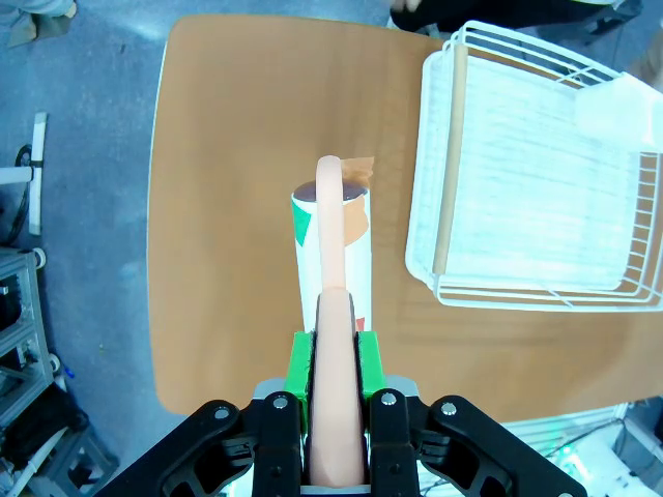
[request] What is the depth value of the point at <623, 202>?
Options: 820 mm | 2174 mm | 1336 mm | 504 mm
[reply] 504 mm
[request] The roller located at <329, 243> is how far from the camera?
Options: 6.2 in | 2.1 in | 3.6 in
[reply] 6.2 in
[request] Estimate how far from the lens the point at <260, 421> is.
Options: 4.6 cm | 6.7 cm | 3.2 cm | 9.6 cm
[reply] 9.6 cm
